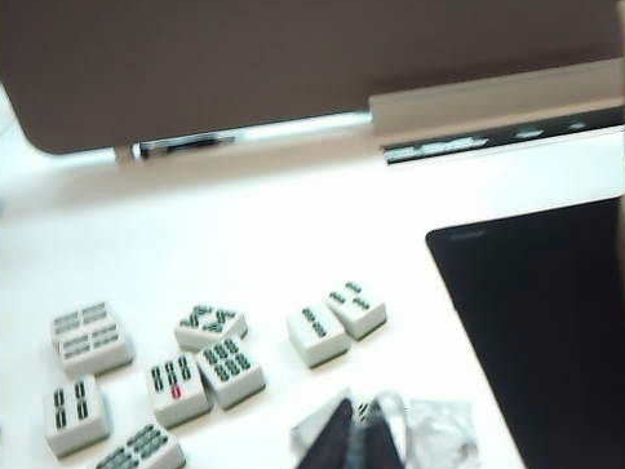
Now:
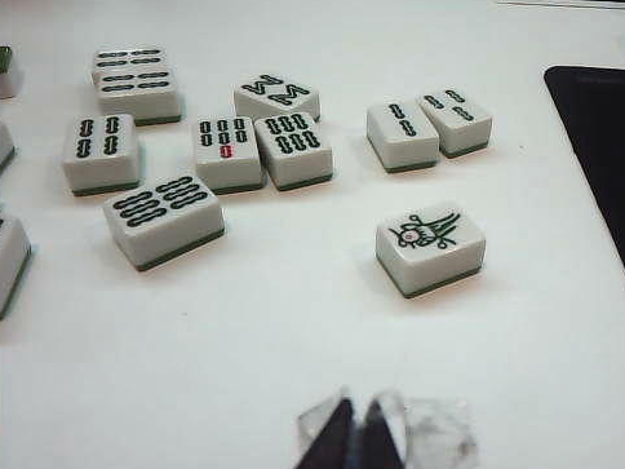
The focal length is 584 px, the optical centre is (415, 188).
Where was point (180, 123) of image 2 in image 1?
[132, 365]
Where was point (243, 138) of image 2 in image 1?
[188, 375]
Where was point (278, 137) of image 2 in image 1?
[216, 367]
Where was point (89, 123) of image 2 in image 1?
[60, 392]
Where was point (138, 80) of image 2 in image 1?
[93, 340]
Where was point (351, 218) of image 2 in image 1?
[286, 421]
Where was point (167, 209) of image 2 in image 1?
[138, 461]
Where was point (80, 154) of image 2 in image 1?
[59, 424]
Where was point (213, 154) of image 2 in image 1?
[166, 397]
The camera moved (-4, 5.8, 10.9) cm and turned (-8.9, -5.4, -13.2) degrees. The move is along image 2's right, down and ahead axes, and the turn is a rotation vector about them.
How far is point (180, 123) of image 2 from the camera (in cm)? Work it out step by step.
Same point in image 1: (132, 365)
Lens distortion: small
Corrected for the turn = (132, 365) rotated by (8.9, 5.4, 13.2) degrees = (183, 207)
Disparity in y = 207 - 123 = 84 px
Pixels from centre = 207 - 188 = 19 px
Depth = (focal length * move down - pixels from centre * move ahead) / disparity = (584 * 5.8 - 19 * 10.9) / 84 = (3387.2 - 207.1) / 84 = 3180.1 / 84 = 37.9 cm
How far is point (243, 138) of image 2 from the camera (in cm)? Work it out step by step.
Same point in image 1: (188, 375)
Lens distortion: small
Corrected for the turn = (188, 375) rotated by (8.9, 5.4, 13.2) degrees = (231, 229)
Disparity in y = 229 - 138 = 91 px
Pixels from centre = 229 - 188 = 41 px
Depth = (focal length * move down - pixels from centre * move ahead) / disparity = (584 * 5.8 - 41 * 10.9) / 91 = (3387.2 - 446.9) / 91 = 2940.3 / 91 = 32.3 cm
